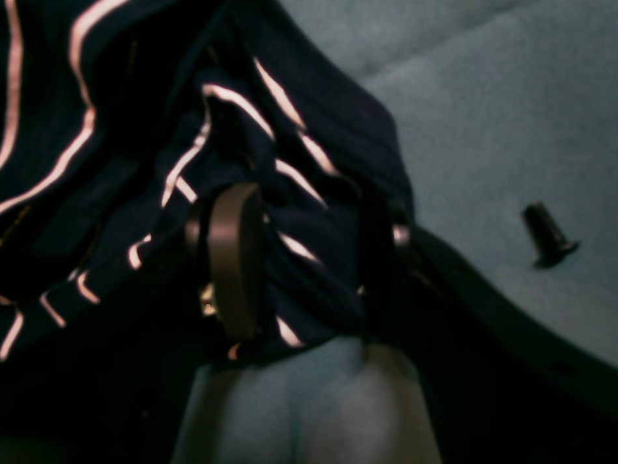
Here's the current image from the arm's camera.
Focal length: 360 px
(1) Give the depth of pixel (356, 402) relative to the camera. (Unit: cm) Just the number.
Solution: 12.4
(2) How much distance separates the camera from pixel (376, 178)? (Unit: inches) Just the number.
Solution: 4.1
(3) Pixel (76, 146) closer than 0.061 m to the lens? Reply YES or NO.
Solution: NO
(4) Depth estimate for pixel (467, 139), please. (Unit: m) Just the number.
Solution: 0.113
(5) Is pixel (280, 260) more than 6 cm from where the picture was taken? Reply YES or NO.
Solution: YES
